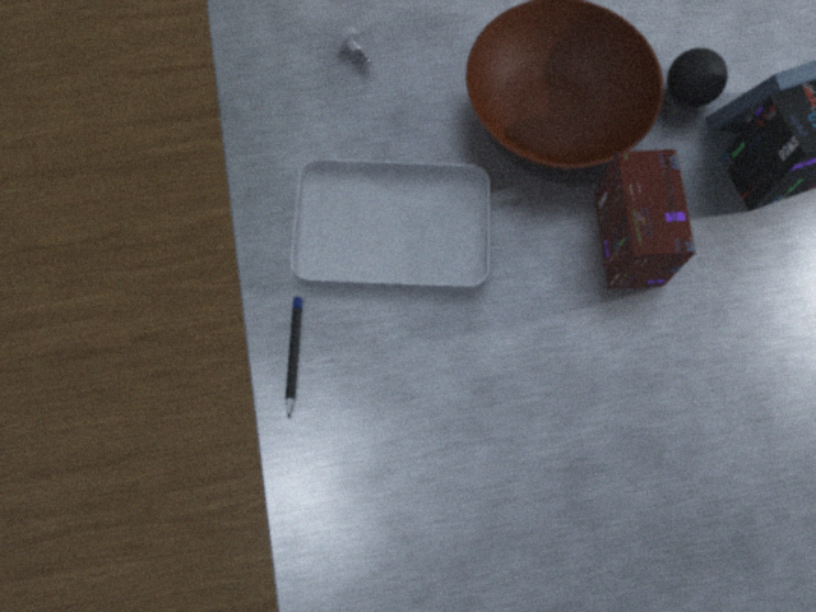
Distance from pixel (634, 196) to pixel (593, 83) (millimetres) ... 183
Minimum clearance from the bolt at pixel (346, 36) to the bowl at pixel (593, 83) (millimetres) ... 106
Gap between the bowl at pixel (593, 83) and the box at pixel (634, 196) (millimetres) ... 5
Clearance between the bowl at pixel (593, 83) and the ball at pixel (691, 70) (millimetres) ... 24
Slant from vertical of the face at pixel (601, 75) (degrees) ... 53
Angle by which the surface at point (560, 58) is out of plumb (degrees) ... 54
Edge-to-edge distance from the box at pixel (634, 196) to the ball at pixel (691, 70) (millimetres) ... 94
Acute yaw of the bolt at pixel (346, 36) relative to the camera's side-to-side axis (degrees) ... 55
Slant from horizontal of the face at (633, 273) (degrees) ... 90
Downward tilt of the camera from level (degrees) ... 72
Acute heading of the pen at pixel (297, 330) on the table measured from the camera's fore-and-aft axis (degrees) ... 1
